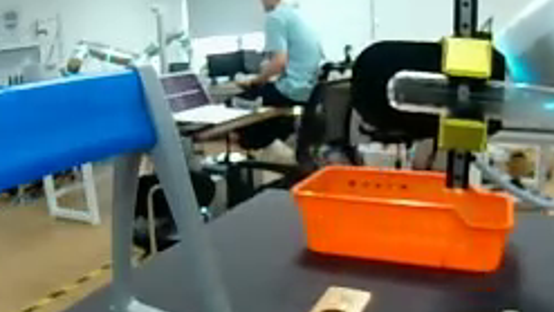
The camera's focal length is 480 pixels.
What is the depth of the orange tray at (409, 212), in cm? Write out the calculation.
Physical size ≈ 28.0 cm
Opposite edges: (297, 205), (511, 230)
Size in pixels = √((511 − 297)² + (230 − 205)²) = 215 px
Depth = focal length × physical size ÷ size in pixels = 480 × 28.0 ÷ 215 = 62.5 cm
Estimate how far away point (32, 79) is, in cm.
426.2
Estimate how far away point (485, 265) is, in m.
0.571
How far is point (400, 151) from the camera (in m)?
3.543
